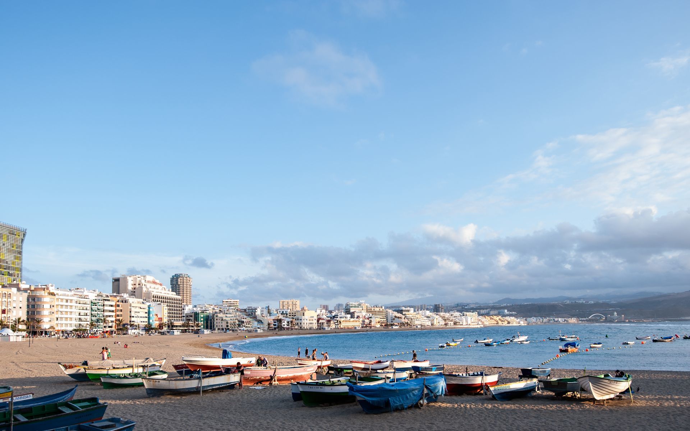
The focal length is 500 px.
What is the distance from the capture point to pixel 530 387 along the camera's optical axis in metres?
24.7

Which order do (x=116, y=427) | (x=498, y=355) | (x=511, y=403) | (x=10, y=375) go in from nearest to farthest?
(x=116, y=427), (x=511, y=403), (x=10, y=375), (x=498, y=355)

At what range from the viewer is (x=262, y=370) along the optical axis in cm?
2972

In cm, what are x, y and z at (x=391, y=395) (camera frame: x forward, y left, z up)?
(2150, -201, -775)

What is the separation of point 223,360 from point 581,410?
66.7 feet

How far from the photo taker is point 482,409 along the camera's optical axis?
72.9 feet

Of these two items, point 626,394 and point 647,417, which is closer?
point 647,417

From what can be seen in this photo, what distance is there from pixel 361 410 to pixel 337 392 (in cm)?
160

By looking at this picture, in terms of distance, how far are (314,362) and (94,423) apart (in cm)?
1980

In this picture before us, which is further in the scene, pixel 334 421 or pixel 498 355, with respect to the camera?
pixel 498 355

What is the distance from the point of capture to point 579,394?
940 inches

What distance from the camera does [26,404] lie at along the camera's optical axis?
17312 millimetres

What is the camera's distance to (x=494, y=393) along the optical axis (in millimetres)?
23766

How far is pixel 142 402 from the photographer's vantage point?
941 inches

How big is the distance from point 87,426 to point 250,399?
12216 mm

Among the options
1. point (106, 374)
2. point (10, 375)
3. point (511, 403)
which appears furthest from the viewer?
point (10, 375)

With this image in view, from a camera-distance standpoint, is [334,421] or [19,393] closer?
[334,421]

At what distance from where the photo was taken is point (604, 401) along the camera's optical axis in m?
23.0

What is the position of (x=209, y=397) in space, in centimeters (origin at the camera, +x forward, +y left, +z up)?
(2553, 689, -929)

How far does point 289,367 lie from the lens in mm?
31000

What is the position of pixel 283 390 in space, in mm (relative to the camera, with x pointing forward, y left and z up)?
(28031, 3448, -9801)

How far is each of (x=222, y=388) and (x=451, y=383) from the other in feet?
40.4

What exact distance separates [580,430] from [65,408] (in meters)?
17.8
